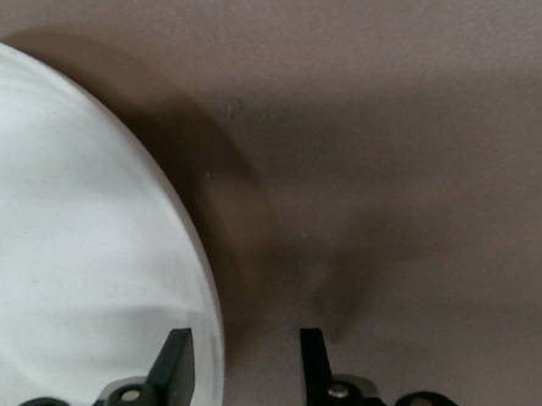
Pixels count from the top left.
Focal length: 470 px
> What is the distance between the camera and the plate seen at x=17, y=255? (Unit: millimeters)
Roughly 203mm.
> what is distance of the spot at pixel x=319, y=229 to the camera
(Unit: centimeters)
Its depth is about 14.9cm.
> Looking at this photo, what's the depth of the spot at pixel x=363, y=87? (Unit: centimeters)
Maybe 13.0cm.
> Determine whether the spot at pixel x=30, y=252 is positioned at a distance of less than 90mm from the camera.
No.
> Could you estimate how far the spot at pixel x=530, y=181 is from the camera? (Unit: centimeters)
I'd say 12.3cm.
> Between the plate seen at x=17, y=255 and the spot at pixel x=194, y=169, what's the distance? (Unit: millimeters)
Looks like 100mm.
